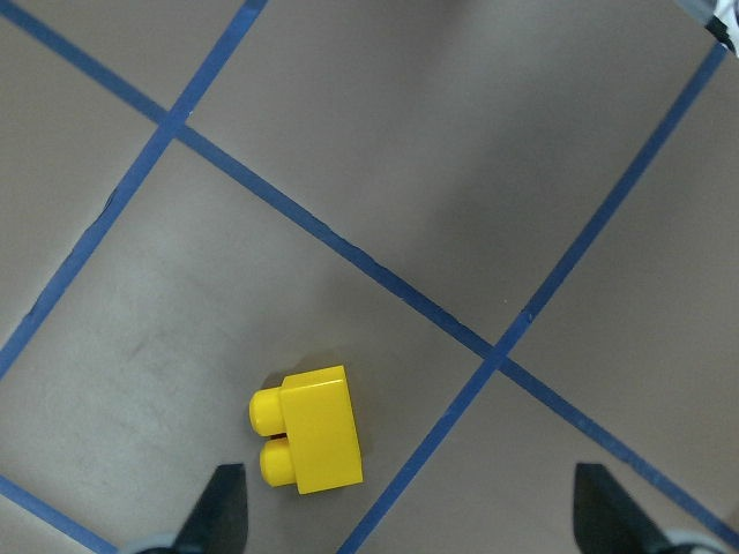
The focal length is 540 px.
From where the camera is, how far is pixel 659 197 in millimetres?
335

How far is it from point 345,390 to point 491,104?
189 mm

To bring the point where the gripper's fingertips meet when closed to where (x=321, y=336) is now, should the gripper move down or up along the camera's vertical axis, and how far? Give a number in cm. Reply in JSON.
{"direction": "up", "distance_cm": 2.2}

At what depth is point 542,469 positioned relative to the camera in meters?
0.349

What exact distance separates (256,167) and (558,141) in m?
0.182

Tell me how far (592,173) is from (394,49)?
14.2cm

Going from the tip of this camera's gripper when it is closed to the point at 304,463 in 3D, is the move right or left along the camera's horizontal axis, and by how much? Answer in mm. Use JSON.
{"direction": "left", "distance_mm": 51}

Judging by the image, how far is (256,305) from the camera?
323 mm

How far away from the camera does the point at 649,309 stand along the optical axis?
0.343 meters

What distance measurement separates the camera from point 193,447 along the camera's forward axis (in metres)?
0.329

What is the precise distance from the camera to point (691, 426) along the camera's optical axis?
0.354 m

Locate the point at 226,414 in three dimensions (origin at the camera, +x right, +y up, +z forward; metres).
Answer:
(-0.089, -0.083, 0.328)

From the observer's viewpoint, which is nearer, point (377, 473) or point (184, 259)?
point (184, 259)

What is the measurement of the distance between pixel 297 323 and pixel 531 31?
0.734ft

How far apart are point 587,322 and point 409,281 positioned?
4.62 inches

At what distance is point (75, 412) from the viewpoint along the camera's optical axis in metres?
0.321

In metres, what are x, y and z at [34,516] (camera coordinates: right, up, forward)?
(-0.207, -0.145, 0.326)

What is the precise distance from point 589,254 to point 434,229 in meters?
0.100

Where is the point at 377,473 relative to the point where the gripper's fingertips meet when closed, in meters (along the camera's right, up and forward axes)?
(-0.010, -0.066, 0.180)

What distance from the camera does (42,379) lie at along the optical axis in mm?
317

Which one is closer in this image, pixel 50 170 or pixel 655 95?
pixel 50 170

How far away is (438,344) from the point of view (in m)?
0.334

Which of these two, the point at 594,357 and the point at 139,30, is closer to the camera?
the point at 139,30

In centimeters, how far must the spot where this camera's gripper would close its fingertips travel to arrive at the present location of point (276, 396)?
15.9

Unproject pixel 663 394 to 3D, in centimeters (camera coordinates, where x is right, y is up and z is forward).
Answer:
(19.0, -7.5, 35.0)
